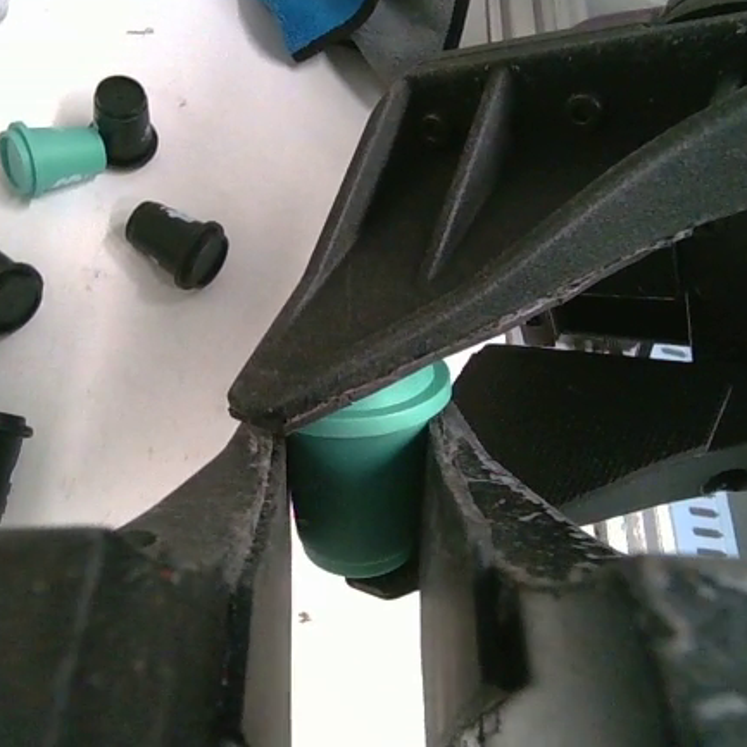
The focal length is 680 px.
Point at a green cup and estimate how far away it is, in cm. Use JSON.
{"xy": [40, 159], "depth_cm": 31.5}
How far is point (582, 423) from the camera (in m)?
0.144
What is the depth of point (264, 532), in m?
0.086
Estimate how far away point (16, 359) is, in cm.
30.0
